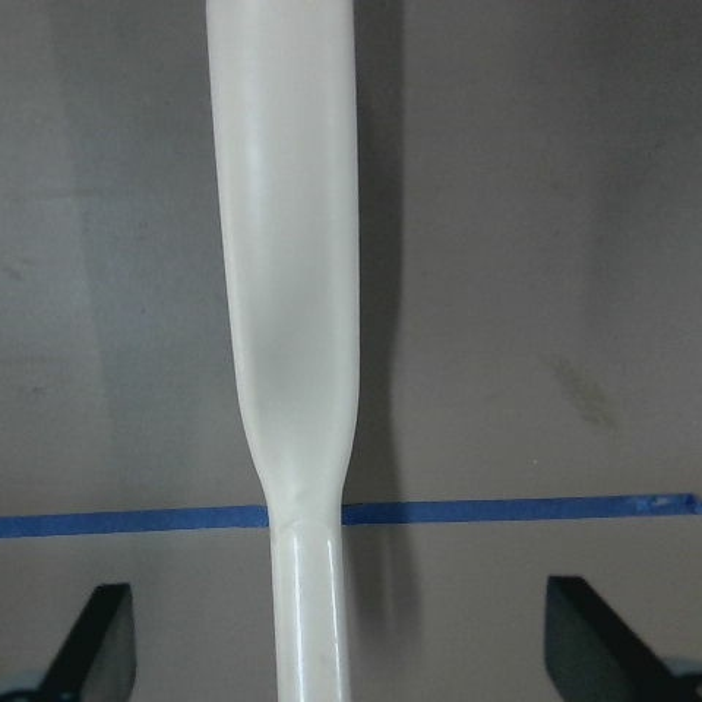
> Report the distance the blue tape grid at pixel (623, 505) lies ahead of the fingertips along the gripper's heading.
127 mm
> L/R offset to the blue tape grid at pixel (623, 505) from the tips?
right 132 mm
